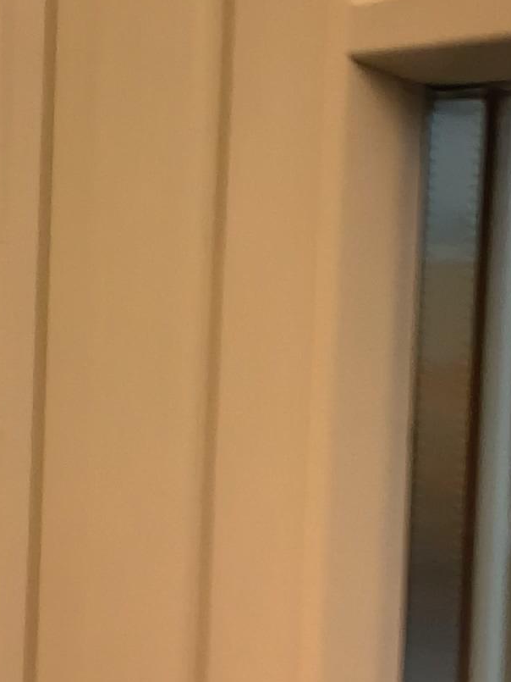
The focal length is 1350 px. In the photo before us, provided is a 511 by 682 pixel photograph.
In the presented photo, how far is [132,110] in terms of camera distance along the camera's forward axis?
528 mm

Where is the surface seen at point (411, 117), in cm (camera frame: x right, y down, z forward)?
(5, -7, 40)

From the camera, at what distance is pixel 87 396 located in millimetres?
578

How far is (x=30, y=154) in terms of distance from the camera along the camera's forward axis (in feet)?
2.00

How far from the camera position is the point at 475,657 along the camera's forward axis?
0.45 m

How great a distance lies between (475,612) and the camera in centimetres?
45

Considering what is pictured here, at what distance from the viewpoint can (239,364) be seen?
47cm

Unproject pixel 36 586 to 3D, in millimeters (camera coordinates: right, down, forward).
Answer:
(-101, 112, 630)

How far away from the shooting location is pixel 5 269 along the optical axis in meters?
0.62

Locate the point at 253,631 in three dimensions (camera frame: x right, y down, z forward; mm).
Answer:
(-1, 97, 464)

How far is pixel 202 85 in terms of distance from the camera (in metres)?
0.48

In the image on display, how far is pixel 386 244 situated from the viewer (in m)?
0.41
